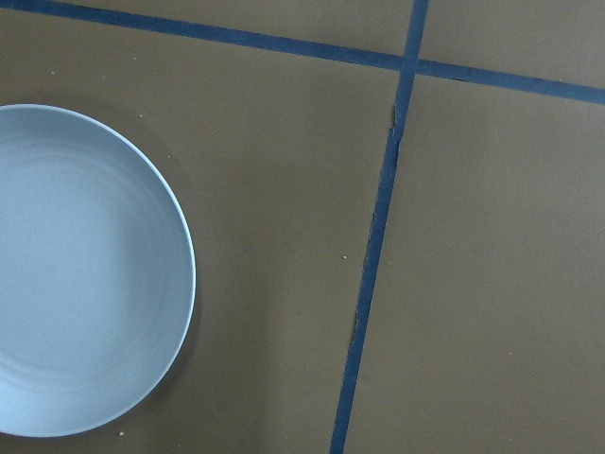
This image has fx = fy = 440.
* **range to the spot at (193,390):** 32.5 cm
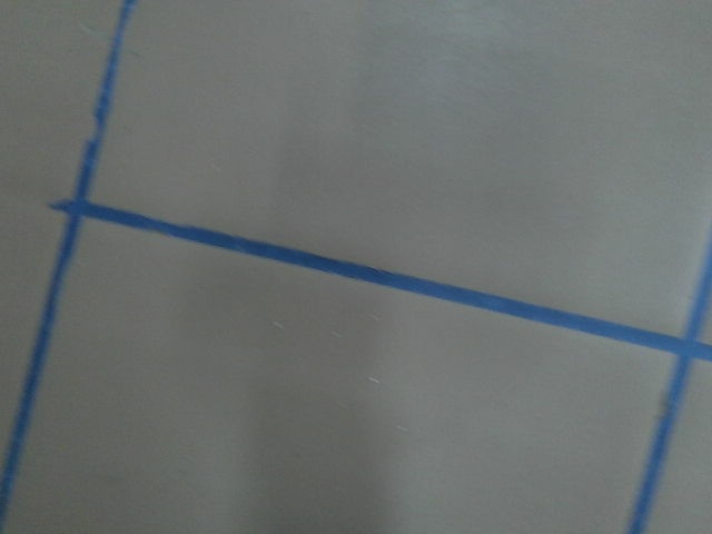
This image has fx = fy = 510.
* **range to the spot at (374,104):** 32.5 cm
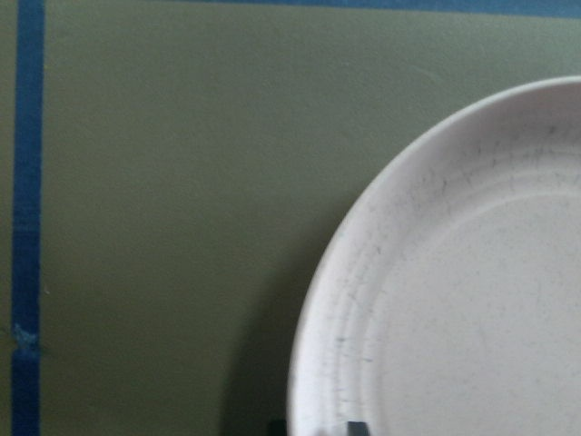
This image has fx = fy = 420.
* **range to the spot at (210,205):** 16.3 cm
